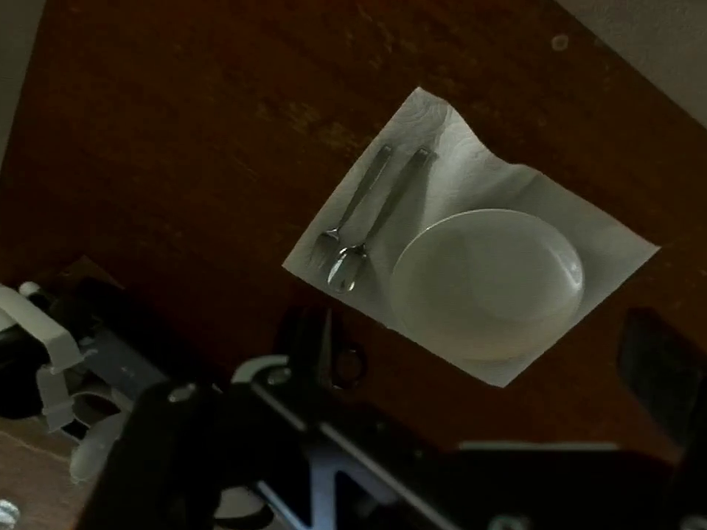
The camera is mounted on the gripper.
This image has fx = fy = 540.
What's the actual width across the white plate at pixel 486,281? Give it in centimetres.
21.5 centimetres
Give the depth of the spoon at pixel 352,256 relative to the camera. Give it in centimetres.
62.9 centimetres
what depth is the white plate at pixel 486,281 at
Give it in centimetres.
63.4 centimetres
